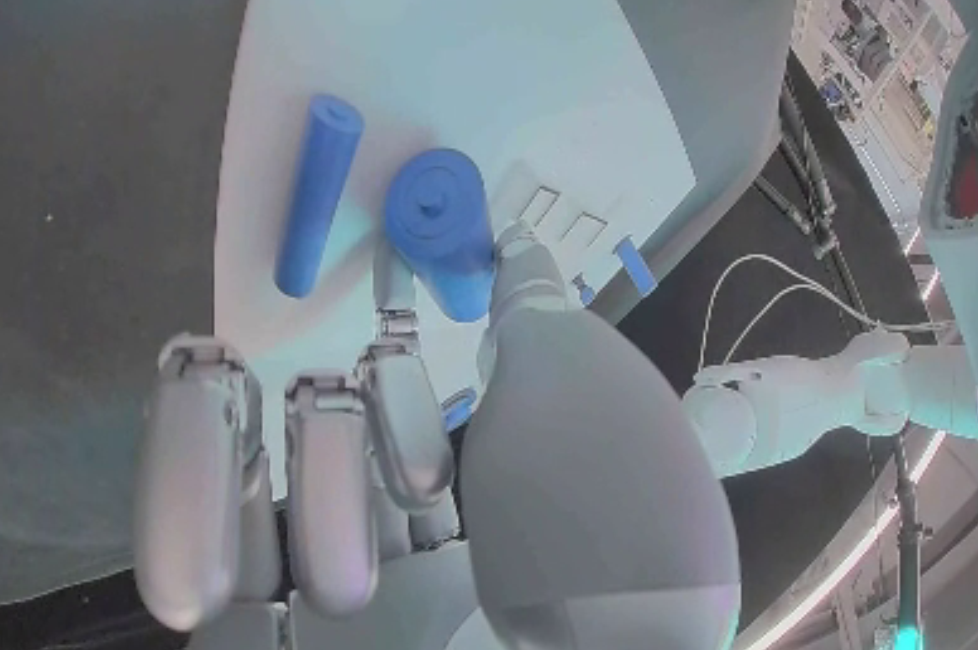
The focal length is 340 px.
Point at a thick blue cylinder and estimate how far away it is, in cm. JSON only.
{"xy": [331, 132], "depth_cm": 7.0}
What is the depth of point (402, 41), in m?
0.073
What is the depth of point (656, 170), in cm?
21.5
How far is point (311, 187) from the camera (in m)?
0.078
